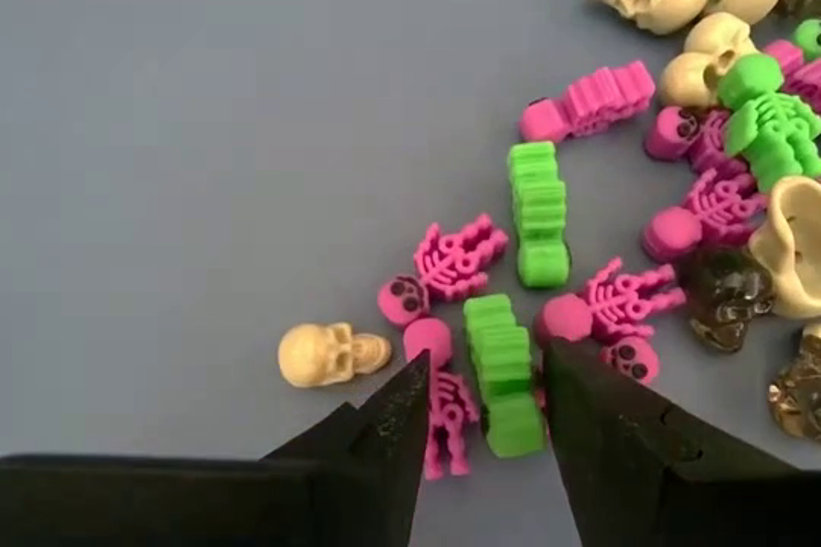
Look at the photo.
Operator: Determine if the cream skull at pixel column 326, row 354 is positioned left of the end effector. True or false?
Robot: True.
